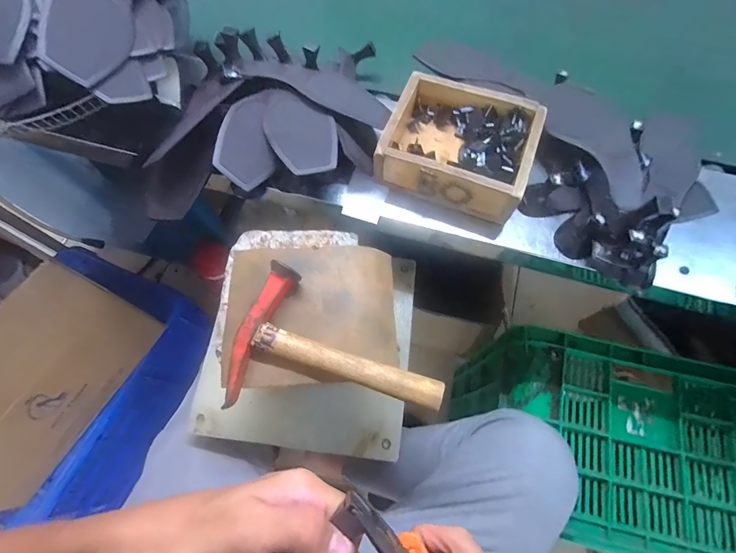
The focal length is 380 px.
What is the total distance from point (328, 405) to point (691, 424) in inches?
22.69

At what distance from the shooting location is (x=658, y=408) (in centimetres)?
61.4

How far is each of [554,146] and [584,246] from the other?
13.9 centimetres

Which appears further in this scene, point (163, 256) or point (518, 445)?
point (163, 256)

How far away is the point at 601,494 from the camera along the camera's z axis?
567mm

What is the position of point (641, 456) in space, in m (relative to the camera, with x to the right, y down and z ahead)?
(0.423, 0.279, 0.587)

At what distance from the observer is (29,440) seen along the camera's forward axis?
0.713 metres

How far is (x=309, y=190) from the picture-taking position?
1.674ft

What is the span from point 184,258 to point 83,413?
59.1 centimetres

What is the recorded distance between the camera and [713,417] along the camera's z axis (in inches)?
23.36

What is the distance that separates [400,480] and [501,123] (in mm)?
507

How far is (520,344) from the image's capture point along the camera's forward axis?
0.666 metres

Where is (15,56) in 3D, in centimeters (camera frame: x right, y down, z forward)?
(-37.4, -23.3, 40.3)

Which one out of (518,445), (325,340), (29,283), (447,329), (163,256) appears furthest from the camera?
(163,256)

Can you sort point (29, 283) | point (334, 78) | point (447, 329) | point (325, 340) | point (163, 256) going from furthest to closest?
point (163, 256)
point (447, 329)
point (29, 283)
point (334, 78)
point (325, 340)

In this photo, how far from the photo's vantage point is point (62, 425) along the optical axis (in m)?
0.770

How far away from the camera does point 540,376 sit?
62.8 cm

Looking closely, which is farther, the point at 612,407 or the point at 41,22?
the point at 612,407

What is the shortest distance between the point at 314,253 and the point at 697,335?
103.7cm

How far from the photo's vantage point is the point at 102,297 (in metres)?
0.731

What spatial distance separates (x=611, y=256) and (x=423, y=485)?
0.374 meters

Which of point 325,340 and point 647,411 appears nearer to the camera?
point 325,340

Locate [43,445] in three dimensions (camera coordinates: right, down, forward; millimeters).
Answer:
(-638, 331, 744)
